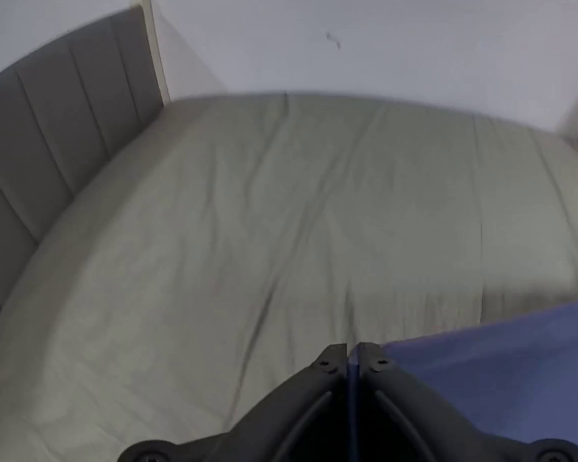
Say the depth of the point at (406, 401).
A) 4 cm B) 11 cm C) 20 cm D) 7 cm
D

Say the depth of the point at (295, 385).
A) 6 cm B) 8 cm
B

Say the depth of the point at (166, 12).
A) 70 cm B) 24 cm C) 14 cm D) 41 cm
A

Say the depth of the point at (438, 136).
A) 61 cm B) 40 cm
A

